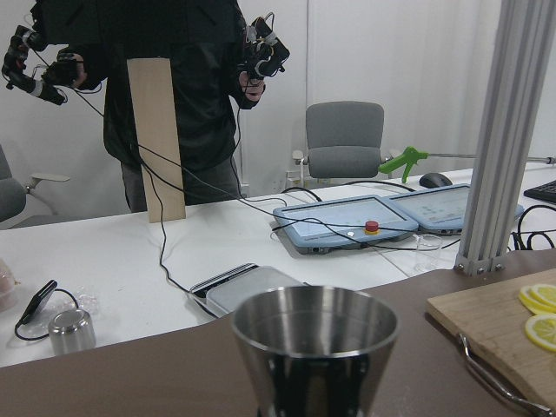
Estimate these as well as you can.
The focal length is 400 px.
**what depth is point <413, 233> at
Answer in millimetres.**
That's 932 mm.

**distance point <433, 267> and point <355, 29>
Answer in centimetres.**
Roughly 200.9 cm in a straight line.

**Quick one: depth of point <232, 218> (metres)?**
About 1.064 m.

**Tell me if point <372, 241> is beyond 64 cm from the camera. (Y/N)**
Y

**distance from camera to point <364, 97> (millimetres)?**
Estimated at 2591 mm.

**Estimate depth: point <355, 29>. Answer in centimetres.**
240.8 cm from the camera.

